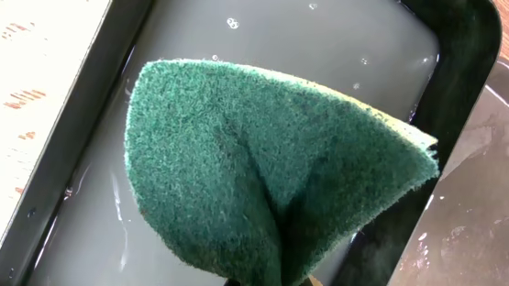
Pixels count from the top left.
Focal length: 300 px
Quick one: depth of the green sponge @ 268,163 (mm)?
approximately 79 millimeters
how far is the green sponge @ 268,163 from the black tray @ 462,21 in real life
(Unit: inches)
approximately 7.0 inches
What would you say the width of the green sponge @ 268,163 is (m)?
approximately 0.066 meters
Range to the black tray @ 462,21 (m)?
approximately 0.181 meters
